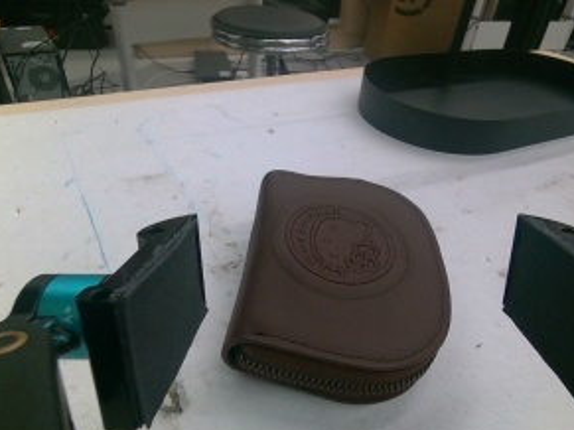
the black tray at pixel 470,103 camera depth - 43.9 centimetres
the brown pouch at pixel 342,318 camera depth - 15.9 centimetres
the brown pouch at pixel 342,318 grasp width - 8.3 centimetres
